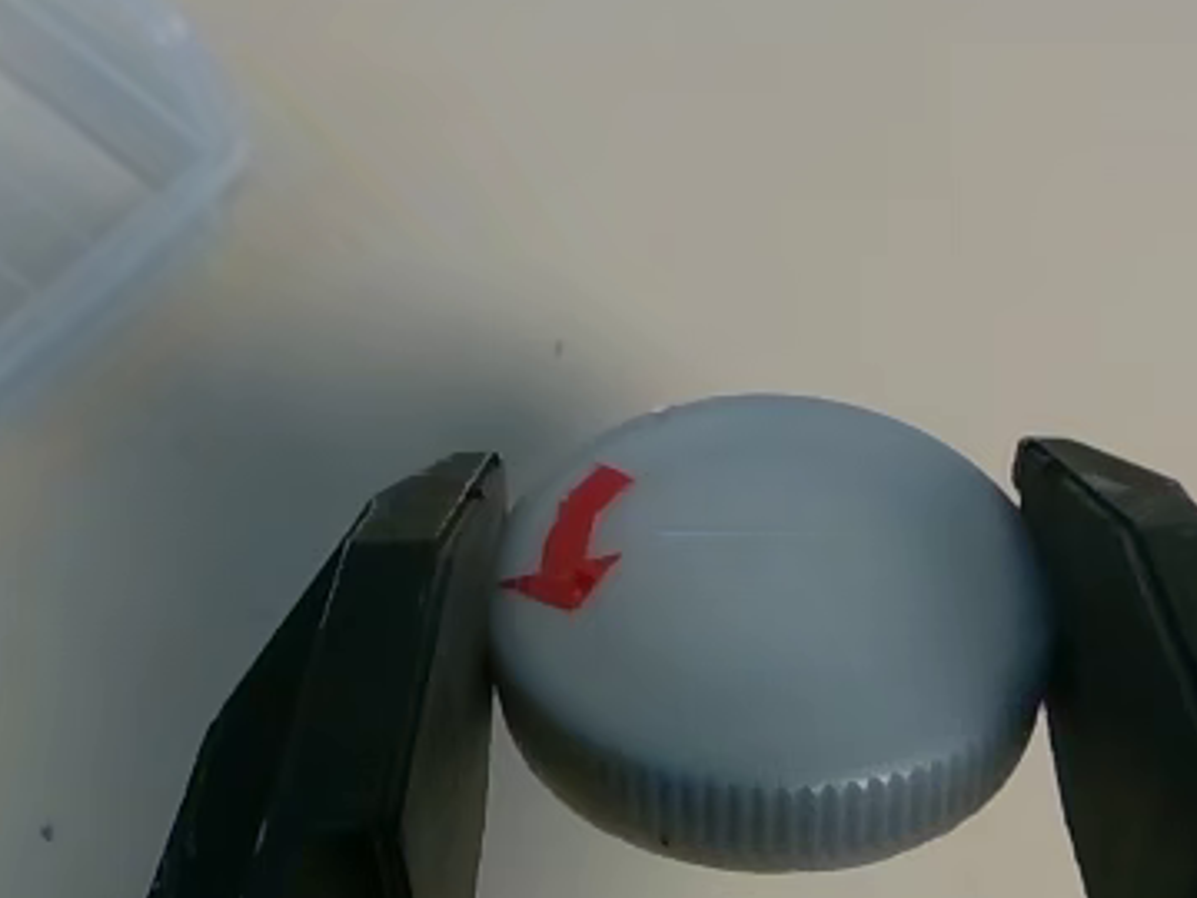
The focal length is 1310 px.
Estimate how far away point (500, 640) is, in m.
0.108
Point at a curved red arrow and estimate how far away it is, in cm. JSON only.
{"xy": [570, 550], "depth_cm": 11.3}
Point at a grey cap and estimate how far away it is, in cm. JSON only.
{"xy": [773, 670], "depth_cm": 10.4}
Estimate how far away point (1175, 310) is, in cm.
27.3
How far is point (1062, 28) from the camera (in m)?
0.303
